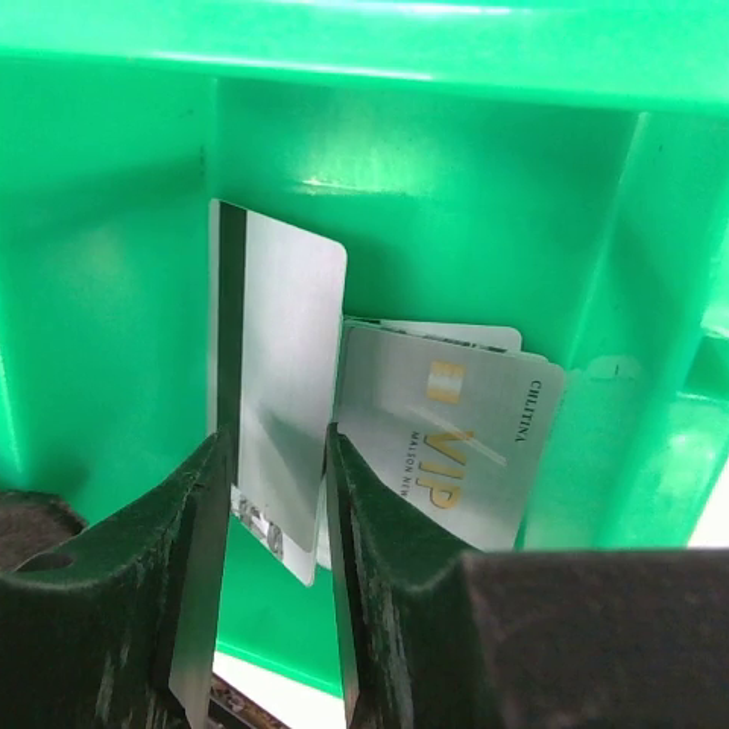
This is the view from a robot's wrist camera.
The sideways direction that takes the gripper toward the green bin @ (558, 173) is right.
From the green bin @ (558, 173), the spot where the silvery-grey credit card @ (450, 421) is lies, in the camera's frame, 16 mm to the left, 57 mm down and 30 mm forward.
